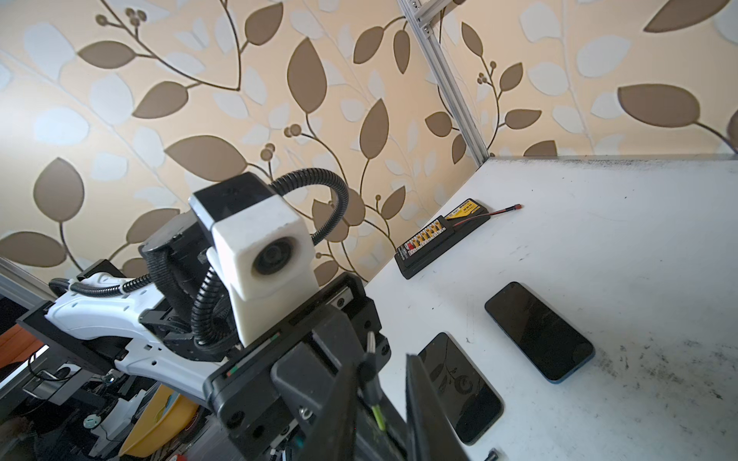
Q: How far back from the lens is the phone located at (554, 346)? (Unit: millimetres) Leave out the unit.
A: 350
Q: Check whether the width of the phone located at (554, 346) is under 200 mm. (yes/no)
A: yes
